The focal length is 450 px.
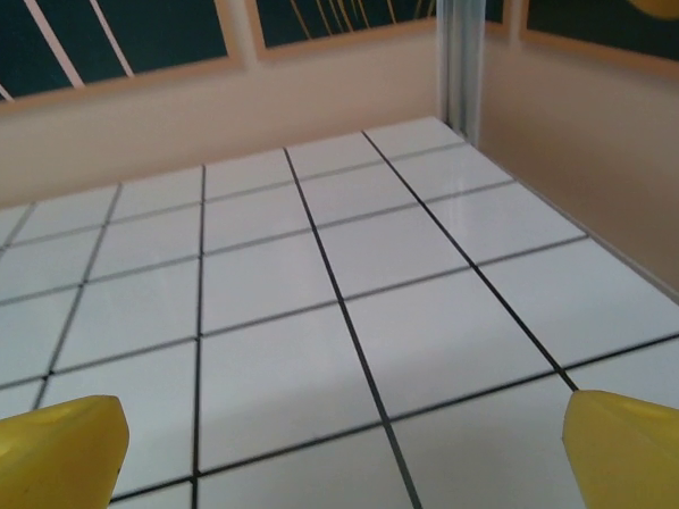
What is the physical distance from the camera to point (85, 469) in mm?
80

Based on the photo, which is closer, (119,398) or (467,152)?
(119,398)

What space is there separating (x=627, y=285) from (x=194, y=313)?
29.2cm

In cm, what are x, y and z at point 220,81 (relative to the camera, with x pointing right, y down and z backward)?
(-13.6, -19.8, -50.8)

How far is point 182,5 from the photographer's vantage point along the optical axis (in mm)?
461

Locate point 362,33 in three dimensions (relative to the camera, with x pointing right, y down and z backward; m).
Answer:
(0.027, -0.258, -0.520)

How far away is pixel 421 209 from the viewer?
395mm

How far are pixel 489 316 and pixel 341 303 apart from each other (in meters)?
0.097

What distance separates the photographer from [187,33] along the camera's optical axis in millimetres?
476

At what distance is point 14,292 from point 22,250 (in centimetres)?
7.4

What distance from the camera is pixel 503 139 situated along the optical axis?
52.2 cm

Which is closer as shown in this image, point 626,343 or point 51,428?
point 51,428

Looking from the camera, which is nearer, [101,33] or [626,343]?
[626,343]

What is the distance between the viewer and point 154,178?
52.5cm

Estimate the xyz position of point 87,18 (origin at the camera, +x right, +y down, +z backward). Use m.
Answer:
(-0.255, -0.239, -0.446)

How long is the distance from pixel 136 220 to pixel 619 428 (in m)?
0.452

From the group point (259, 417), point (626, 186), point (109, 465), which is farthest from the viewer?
point (626, 186)

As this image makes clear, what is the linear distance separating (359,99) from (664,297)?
0.398 meters

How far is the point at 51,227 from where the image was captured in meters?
0.459

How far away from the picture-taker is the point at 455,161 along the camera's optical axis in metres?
0.463

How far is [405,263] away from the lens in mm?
338

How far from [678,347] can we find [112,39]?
0.549m

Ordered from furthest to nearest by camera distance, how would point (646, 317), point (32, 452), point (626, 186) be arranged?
point (626, 186)
point (646, 317)
point (32, 452)
